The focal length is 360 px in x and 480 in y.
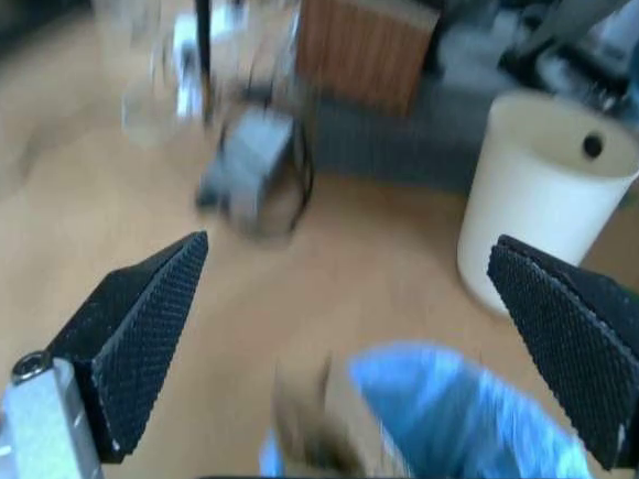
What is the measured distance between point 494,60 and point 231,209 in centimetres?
95.2

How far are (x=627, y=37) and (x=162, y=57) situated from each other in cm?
156.7

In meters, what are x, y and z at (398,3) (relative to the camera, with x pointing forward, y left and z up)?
(0.755, -0.167, 0.374)

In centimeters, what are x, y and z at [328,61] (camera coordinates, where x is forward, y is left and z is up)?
(81.1, -2.1, 30.3)

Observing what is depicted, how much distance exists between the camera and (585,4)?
86.8 centimetres

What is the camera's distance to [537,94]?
3.328ft

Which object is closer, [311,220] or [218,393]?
[218,393]

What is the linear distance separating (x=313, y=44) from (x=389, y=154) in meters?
0.26

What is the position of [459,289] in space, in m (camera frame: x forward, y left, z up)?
(0.688, -0.271, -0.072)

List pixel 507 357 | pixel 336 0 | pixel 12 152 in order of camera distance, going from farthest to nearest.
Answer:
pixel 12 152 → pixel 336 0 → pixel 507 357

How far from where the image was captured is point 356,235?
0.77m

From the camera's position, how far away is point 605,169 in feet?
1.95

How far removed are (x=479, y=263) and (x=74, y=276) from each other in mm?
733

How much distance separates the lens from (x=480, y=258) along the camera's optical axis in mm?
634

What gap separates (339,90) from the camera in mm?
838

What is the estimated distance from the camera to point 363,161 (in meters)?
0.87

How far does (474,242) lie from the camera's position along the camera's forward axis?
2.088 feet

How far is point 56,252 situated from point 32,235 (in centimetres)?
7.6

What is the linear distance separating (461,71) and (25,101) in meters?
1.28

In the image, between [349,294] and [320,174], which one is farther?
[320,174]

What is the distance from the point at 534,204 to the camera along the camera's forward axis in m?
0.53

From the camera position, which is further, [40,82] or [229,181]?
[40,82]

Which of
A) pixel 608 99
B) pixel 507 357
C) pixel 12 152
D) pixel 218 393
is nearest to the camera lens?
pixel 218 393
